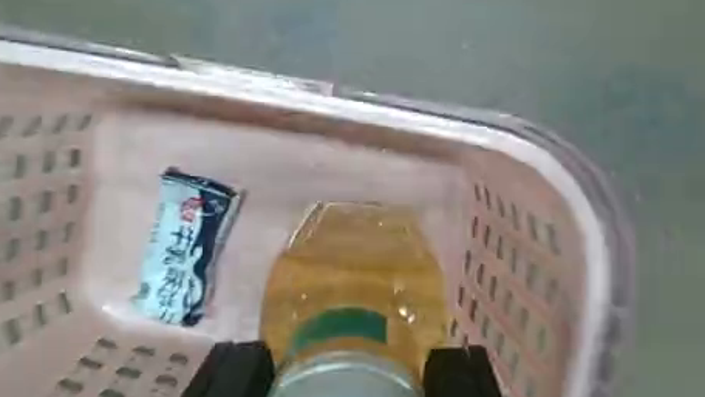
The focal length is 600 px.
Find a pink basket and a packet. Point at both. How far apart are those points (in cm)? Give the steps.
Pink basket: at (404, 122), depth: about 21.0 cm
Packet: at (183, 247), depth: about 35.7 cm
Gap in the image plane: about 14.3 cm
Depth gap = 35.7 - 21.0 = 14.7 cm
Total distance = sqrt(gap in the image plane^2 + depth gap^2) = sqrt(14.3^2 + 14.7^2) = 20.5 cm
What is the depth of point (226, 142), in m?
0.37
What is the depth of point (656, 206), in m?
0.39
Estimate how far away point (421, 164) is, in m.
0.38
